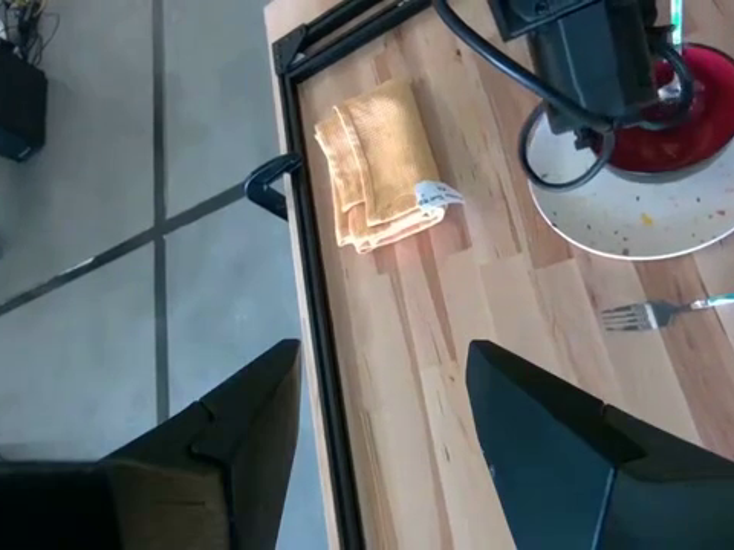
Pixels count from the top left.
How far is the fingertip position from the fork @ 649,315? ~40.3 cm
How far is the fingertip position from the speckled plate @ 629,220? ~42.7 cm
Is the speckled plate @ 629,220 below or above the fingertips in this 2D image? above
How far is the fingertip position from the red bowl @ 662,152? ~39.4 cm
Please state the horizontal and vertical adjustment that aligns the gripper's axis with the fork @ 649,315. right 24.8 cm / down 11.9 cm
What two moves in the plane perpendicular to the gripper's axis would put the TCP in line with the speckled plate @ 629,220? right 24.5 cm / down 4.8 cm
